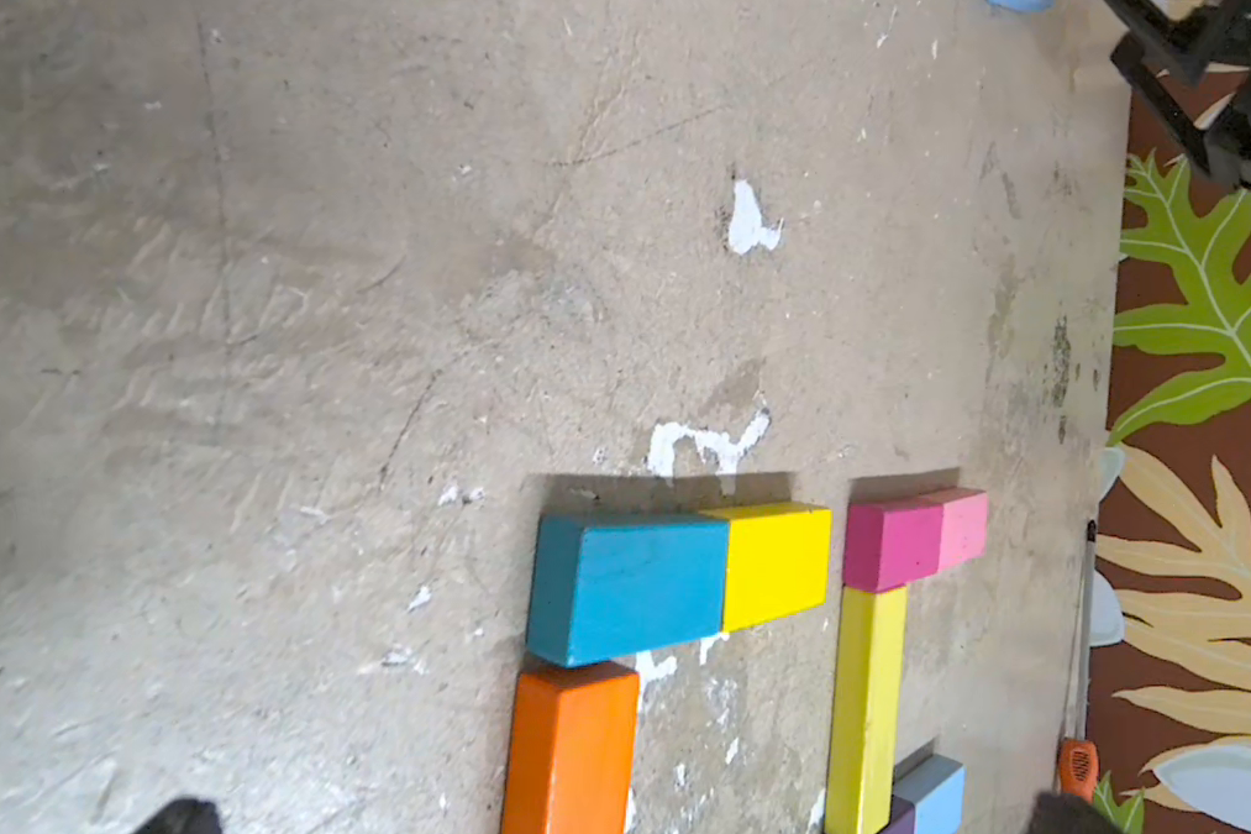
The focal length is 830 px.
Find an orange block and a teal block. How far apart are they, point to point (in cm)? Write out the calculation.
Orange block: pixel (576, 707), depth ≈ 18.7 cm
Teal block: pixel (625, 578), depth ≈ 19.6 cm
Difference across the image ≈ 2.7 cm
Depth difference = 19.6 - 18.7 = 0.9 cm
Straight-line distance = sqrt(difference across the image^2 + depth difference^2) = sqrt(2.7^2 + 0.9^2) = 2.8 cm
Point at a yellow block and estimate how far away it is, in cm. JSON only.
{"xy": [872, 614], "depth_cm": 31.1}
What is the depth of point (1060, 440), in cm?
55.9
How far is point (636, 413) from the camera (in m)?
0.22
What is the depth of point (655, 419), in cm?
22.5
